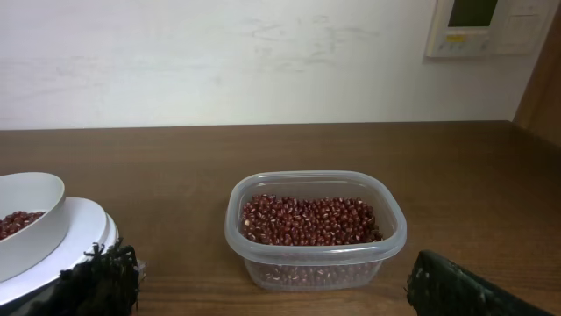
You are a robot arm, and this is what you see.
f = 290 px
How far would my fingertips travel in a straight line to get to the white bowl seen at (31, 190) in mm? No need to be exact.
I'd put it at 335 millimeters.
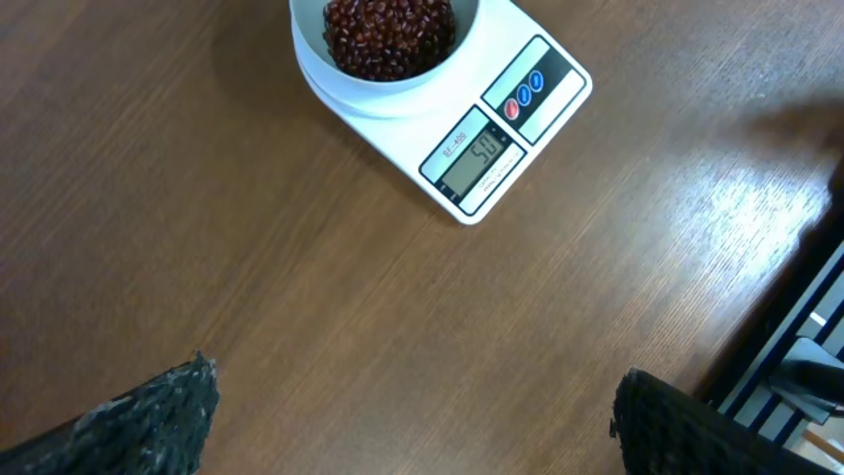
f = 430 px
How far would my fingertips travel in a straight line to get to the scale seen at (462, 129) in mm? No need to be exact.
I'd put it at 261 millimeters.
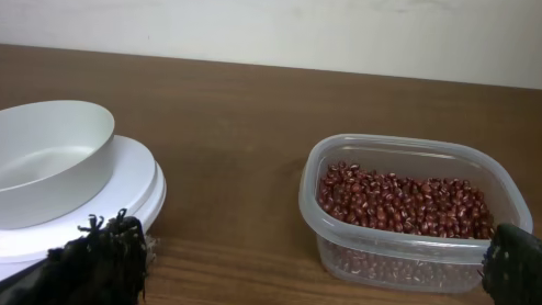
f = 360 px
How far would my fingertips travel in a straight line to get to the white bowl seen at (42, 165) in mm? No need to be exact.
I'd put it at 321 millimeters.
